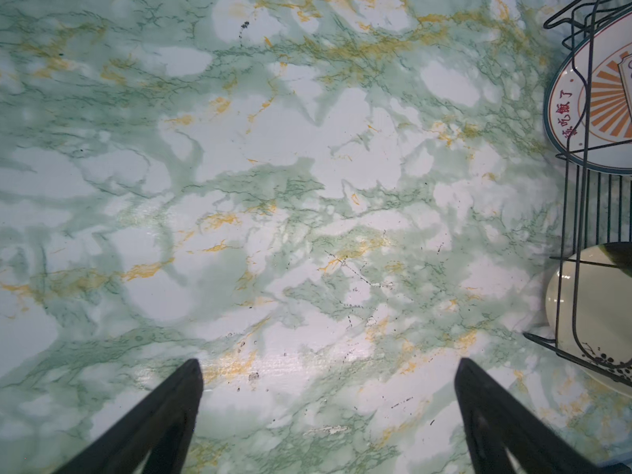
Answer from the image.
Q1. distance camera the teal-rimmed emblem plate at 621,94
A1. 28.7 centimetres.

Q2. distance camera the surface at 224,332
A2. 23.8 centimetres.

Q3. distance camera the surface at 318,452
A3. 27.0 centimetres.

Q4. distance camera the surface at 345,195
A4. 26.5 centimetres.

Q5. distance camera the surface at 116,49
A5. 20.2 centimetres.

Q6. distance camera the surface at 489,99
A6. 31.6 centimetres.

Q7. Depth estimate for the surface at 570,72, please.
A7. 31.8 centimetres.

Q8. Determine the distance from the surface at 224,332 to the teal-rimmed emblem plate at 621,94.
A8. 49.3 centimetres.

